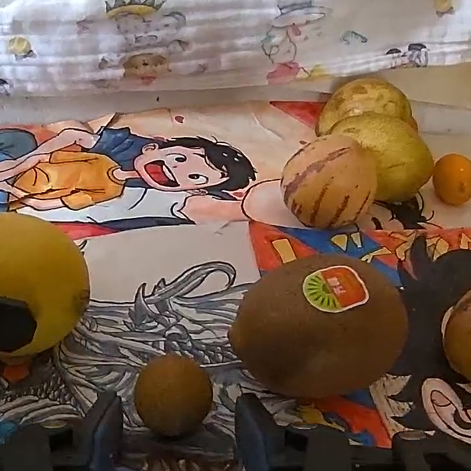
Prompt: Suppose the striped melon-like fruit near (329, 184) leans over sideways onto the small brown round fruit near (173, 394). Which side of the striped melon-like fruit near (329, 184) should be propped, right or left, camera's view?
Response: Left

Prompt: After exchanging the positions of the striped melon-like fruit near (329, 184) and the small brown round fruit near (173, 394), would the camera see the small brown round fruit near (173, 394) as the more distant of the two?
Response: Yes

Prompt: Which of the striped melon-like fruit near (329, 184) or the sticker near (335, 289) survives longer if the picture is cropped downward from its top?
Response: The sticker

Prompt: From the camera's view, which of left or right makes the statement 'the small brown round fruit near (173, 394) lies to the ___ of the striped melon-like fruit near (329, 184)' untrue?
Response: Right

